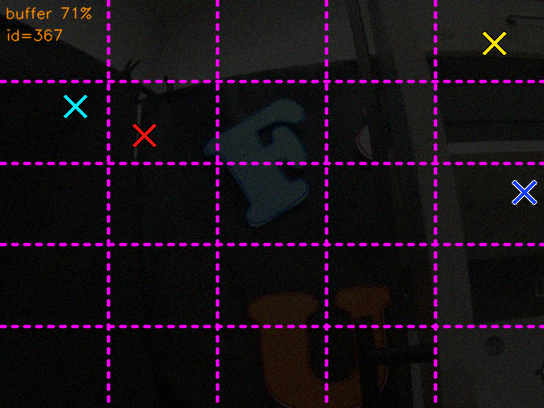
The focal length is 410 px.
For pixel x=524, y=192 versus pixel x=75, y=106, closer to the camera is pixel x=524, y=192.
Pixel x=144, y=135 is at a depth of 106.6 cm.
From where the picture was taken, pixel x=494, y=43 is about 42.0 cm away.
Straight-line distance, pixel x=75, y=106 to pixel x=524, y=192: 96.4 cm.
